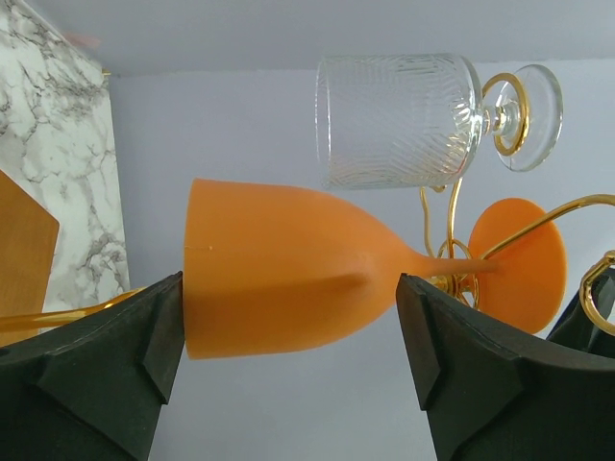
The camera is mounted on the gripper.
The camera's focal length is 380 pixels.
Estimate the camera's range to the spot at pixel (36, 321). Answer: 0.226 m
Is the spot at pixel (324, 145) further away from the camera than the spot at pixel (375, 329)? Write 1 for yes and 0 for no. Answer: 0
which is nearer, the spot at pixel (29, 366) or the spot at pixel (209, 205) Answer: The spot at pixel (29, 366)
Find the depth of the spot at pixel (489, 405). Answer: 0.074 m
